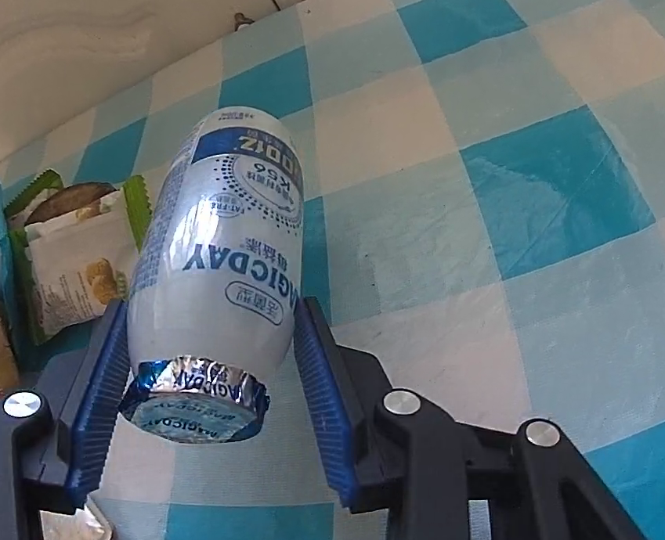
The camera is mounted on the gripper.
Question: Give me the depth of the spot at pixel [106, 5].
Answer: It's roughly 0.258 m from the lens.

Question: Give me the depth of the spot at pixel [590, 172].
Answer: It's roughly 0.143 m from the lens.

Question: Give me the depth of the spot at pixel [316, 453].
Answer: It's roughly 0.134 m from the lens.

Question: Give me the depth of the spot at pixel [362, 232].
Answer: It's roughly 0.169 m from the lens.

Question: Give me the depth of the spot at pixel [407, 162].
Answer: It's roughly 0.177 m from the lens.

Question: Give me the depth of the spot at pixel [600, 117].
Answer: It's roughly 0.151 m from the lens.

